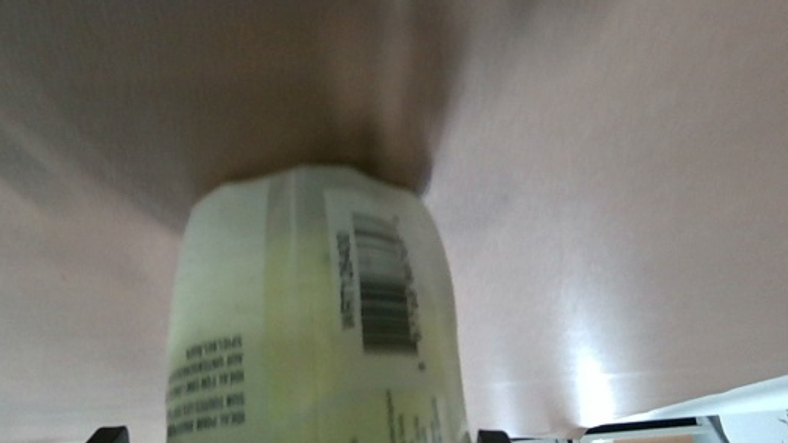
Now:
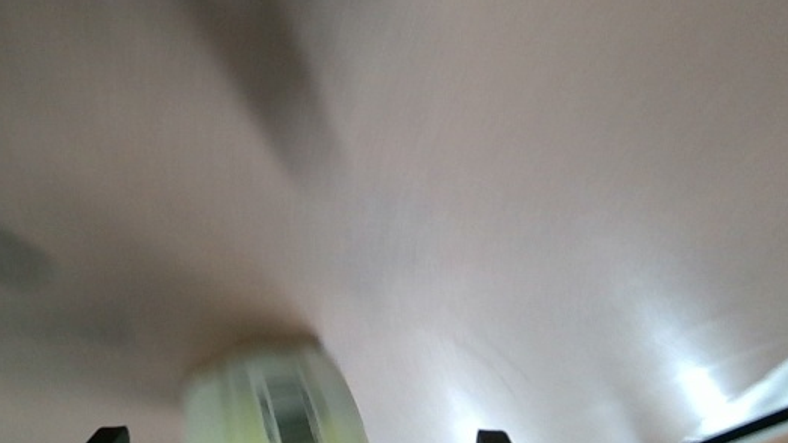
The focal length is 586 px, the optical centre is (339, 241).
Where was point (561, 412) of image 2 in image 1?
[553, 372]
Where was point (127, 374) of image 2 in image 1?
[119, 139]
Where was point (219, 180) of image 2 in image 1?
out of view
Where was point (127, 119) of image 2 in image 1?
out of view
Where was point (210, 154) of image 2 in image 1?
out of view
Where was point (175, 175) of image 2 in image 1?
out of view
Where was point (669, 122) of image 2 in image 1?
out of view
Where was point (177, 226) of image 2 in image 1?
out of view
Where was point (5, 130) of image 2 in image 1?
out of view
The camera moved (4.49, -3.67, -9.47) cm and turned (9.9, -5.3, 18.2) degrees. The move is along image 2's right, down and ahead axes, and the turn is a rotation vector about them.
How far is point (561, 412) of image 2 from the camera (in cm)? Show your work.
In image 1: (553, 372)
Lens distortion: small
Without the rotation = (553, 372) rotated by (-9.9, 5.3, -18.2) degrees = (678, 399)
Disparity in x = 678 - 561 = 117 px
Pixels from centre = 678 - 339 = 339 px
Depth = (focal length * move right - pixels from centre * move ahead) / disparity = (586 * 4.49 - 339 * (-9.47)) / 117 = (2631.14 - (-3210.33)) / 117 = 5841.47 / 117 = 49.9 cm
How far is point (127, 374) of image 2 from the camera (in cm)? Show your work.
In image 1: (119, 139)
Lens distortion: small
Without the rotation = (119, 139) rotated by (-9.9, 5.3, -18.2) degrees = (175, 304)
Disparity in y = 304 - 374 = -70 px
Pixels from centre = 304 - 241 = 63 px
Depth = (focal length * move down - pixels from centre * move ahead) / disparity = (586 * (-3.67) - 63 * (-9.47)) / (-70) = (-2150.62 - (-596.61)) / (-70) = -1554.01 / (-70) = 22.2 cm
